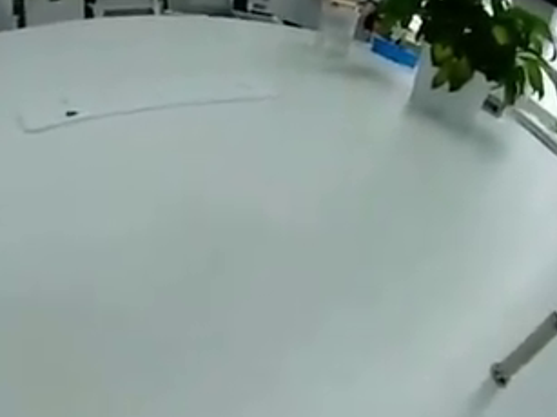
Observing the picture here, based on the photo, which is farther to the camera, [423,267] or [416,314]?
[423,267]

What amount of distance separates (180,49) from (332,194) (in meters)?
0.41

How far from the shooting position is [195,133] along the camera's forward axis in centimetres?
32.2

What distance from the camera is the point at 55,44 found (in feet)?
1.76

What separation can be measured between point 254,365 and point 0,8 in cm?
118.2

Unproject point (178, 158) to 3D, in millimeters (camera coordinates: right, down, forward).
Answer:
(-72, -39, 279)

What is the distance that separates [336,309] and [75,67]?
43.6 centimetres

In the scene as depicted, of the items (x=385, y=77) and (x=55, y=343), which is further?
(x=385, y=77)

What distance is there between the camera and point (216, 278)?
192 mm

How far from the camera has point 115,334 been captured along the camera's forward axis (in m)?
0.15

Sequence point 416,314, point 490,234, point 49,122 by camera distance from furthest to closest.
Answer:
1. point 490,234
2. point 49,122
3. point 416,314

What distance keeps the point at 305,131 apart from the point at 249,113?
0.06m

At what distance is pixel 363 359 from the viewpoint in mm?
178

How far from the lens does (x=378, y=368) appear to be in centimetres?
17.7

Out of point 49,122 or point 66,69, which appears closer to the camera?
point 49,122

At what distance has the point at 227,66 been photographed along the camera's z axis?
53.5 centimetres

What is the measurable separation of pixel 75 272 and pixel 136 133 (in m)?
0.16

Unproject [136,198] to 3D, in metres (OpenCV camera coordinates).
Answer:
(-0.086, -0.008, 0.228)

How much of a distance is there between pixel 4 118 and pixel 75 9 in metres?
2.54

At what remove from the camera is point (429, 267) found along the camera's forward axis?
265 millimetres

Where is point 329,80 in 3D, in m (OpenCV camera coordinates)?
(0.094, -0.218, 0.625)

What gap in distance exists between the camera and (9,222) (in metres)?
0.18

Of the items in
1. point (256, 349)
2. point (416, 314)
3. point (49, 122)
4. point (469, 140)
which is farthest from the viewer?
point (469, 140)
